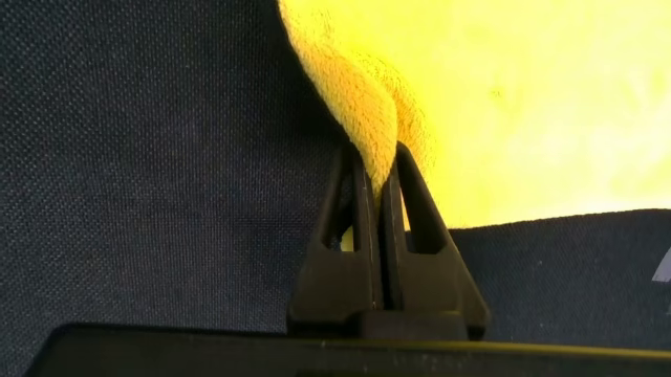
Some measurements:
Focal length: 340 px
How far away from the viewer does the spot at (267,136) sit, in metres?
The depth is 0.133 m.
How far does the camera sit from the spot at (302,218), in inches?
About 5.7 in from the camera.
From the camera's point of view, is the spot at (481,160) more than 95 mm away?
Yes.
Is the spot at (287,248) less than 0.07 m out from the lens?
No.
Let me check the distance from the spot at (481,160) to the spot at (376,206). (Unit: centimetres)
Approximately 8.0 cm.
